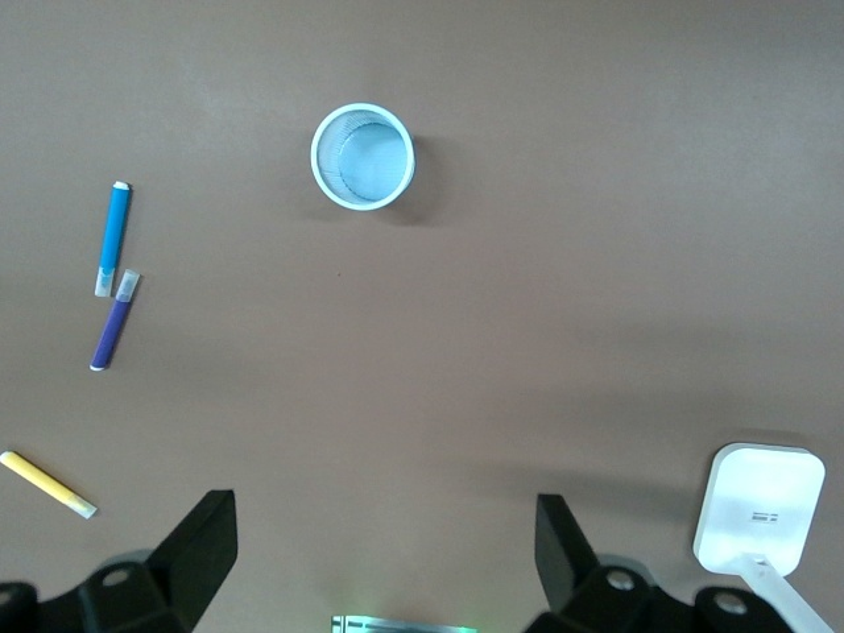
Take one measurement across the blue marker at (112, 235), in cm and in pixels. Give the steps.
Actual span ≈ 13.6 cm
Opposite edges: (101, 296), (123, 182)
Span in pixels = √((123 - 101)² + (296 - 182)²) = 116 px
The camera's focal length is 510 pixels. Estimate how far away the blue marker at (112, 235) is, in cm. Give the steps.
Distance from the camera = focal length · actual span / span in pixels = 510 · 13.6 / 116 = 59.8 cm
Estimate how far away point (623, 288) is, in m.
0.556
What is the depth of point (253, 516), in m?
0.651
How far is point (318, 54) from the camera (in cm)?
51.8
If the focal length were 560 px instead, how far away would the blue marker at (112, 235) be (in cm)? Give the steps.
Distance from the camera = focal length · actual span / span in pixels = 560 · 13.6 / 116 = 65.7 cm
